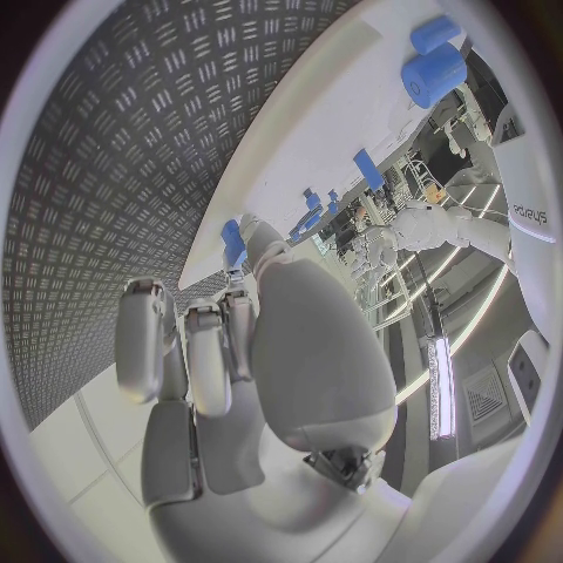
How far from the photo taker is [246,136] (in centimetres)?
6.9

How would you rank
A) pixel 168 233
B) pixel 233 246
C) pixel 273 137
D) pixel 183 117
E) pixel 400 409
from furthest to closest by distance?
pixel 400 409
pixel 233 246
pixel 168 233
pixel 273 137
pixel 183 117

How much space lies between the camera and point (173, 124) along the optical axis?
0.042 meters

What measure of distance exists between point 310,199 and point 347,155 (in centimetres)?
5.3

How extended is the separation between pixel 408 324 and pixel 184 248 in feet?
12.389

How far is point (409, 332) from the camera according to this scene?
2416 mm

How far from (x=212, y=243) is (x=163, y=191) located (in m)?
0.069

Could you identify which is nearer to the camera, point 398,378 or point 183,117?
point 183,117

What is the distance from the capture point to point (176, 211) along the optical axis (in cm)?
8.0

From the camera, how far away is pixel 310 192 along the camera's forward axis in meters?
0.133

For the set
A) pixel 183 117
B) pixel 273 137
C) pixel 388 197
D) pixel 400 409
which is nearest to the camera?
pixel 183 117

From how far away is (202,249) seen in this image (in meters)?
0.125

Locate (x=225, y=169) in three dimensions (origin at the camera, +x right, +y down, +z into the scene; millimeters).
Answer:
(-29, -52, 81)

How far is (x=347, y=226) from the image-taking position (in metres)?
1.893

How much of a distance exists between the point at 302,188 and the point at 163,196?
110mm

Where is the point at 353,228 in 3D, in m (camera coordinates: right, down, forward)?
(1.004, -0.554, 1.884)

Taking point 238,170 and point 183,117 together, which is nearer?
point 183,117

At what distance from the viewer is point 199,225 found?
10.8cm

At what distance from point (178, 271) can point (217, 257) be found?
4.3 centimetres

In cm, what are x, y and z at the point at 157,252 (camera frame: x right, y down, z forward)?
(-8.5, -1.6, 9.4)

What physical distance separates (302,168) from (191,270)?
0.405ft

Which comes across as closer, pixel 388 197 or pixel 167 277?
pixel 167 277

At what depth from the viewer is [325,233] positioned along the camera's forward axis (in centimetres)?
202.3
